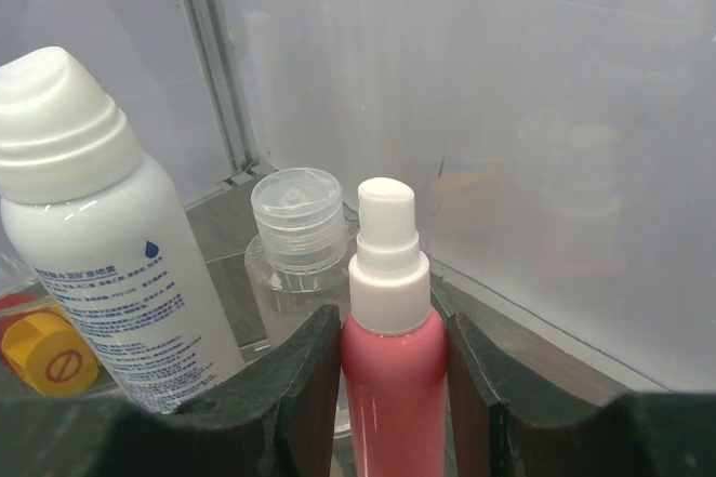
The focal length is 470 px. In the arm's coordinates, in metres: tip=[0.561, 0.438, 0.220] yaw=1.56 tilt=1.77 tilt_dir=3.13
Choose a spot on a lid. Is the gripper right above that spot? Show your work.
Lid: at (295, 199)
Spot straight below the gripper: (393, 322)
Error right in the picture ≈ -0.028 m
Error up in the picture ≈ 0.013 m
Picture right, in the arm's axes = (cos(yaw), sin(yaw)) = (cos(1.56), sin(1.56)) = (0.011, 1.000)
Picture up, in the arm's axes = (-sin(yaw), cos(yaw)) = (-1.000, 0.011)
Move = error right × picture right + error up × picture up = -0.028 × (0.011, 1.000) + 0.013 × (-1.000, 0.011) = (-0.013, -0.028) m
Goal = tip + move = (0.561, 0.438) + (-0.013, -0.028) = (0.548, 0.410) m
Distance to move = √((-0.013)² + (-0.028)²) = 0.031 m
Lined up (within 0.02 m)? 0.031 ≥ 0.02, so no
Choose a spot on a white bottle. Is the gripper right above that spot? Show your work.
White bottle: at (94, 222)
Spot straight below the gripper: (393, 322)
Error right in the picture ≈ -0.075 m
Error up in the picture ≈ -0.007 m (as if seen from straight overhead; perspective puts the point's pixel above the landing spot)
Picture right, in the arm's axes = (cos(yaw), sin(yaw)) = (cos(1.56), sin(1.56)) = (0.011, 1.000)
Picture up, in the arm's axes = (-sin(yaw), cos(yaw)) = (-1.000, 0.011)
Move = error right × picture right + error up × picture up = -0.075 × (0.011, 1.000) + (-0.007) × (-1.000, 0.011) = (0.006, -0.075) m
Goal = tip + move = (0.561, 0.438) + (0.006, -0.075) = (0.567, 0.363) m
Distance to move = √(0.006² + (-0.075)²) = 0.075 m
Lined up (within 0.02 m)? 0.075 ≥ 0.02, so no
